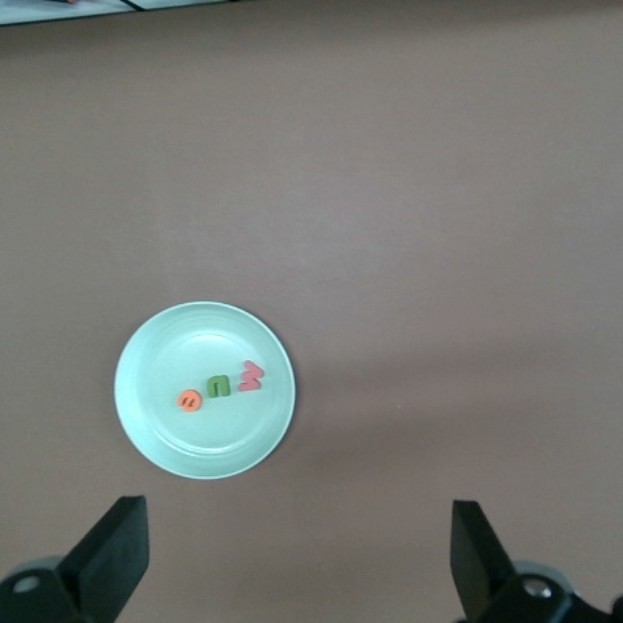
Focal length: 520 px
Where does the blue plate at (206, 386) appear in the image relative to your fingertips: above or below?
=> Above.
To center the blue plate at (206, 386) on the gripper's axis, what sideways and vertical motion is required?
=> Left: 13.6 centimeters / down: 6.2 centimeters.
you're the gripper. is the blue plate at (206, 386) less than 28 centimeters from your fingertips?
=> No.
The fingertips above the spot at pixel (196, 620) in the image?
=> Yes.
